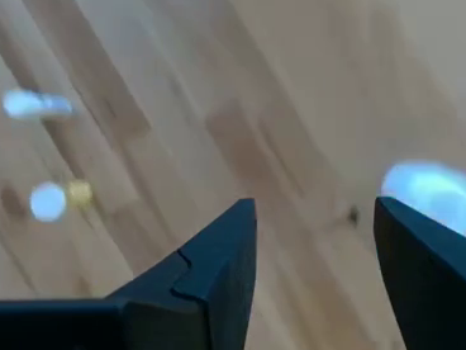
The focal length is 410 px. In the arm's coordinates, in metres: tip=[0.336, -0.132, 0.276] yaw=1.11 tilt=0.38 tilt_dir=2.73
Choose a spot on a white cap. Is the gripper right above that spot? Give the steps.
White cap: at (436, 189)
Where the gripper would land: (301, 170)
Error right in the picture ≈ 0.056 m
Error up in the picture ≈ 0.000 m
Picture right, in the arm's axes = (cos(yaw), sin(yaw)) = (cos(1.11), sin(1.11)) = (0.445, 0.896)
Picture up, in the arm's axes = (-sin(yaw), cos(yaw)) = (-0.896, 0.445)
Move = error right × picture right + error up × picture up = 0.056 × (0.445, 0.896) + 0.000 × (-0.896, 0.445) = (0.025, 0.050) m
Target = tip + move = (0.336, -0.132) + (0.025, 0.050) = (0.361, -0.082) m
Distance to move = √(0.025² + 0.050²) = 0.056 m
Lined up (within 0.02 m)? 0.056 ≥ 0.02, so no
